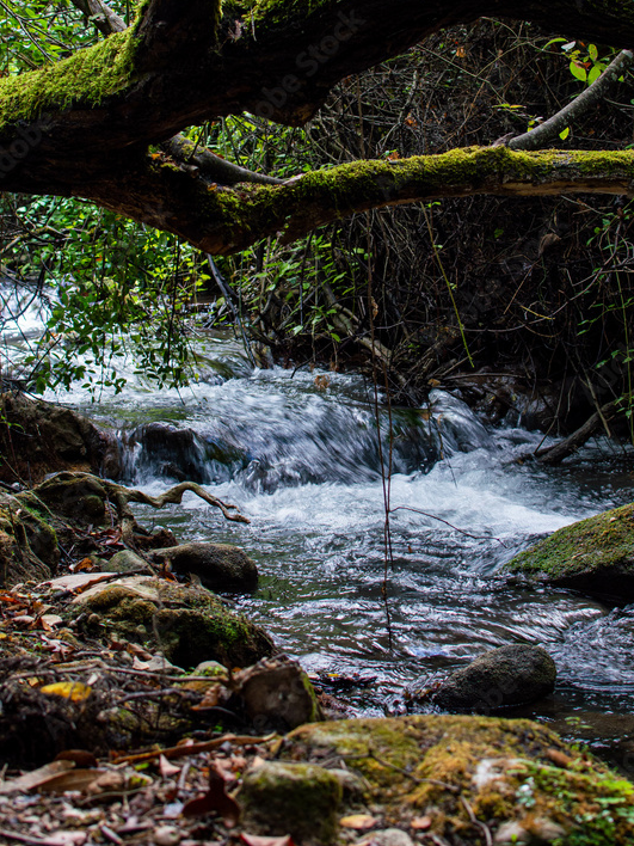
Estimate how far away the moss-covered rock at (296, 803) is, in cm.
191.0
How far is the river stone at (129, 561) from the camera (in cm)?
423.8
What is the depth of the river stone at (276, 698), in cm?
252.1
